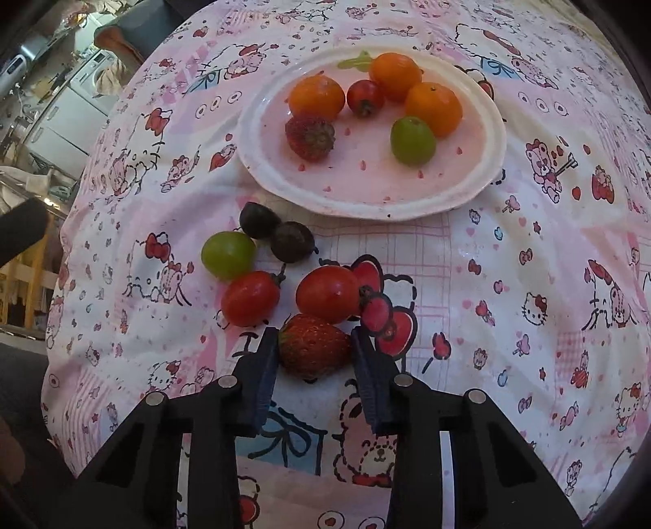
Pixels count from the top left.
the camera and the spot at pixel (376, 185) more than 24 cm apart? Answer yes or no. no
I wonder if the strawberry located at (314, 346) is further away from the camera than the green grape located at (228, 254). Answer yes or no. no
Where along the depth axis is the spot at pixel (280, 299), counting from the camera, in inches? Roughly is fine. Roughly 6 in from the viewpoint.
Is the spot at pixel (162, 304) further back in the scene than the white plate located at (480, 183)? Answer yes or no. yes
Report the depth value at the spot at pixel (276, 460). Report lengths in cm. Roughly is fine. Estimated at 10 cm.
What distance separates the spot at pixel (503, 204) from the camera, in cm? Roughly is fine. Roughly 12 cm from the viewpoint.
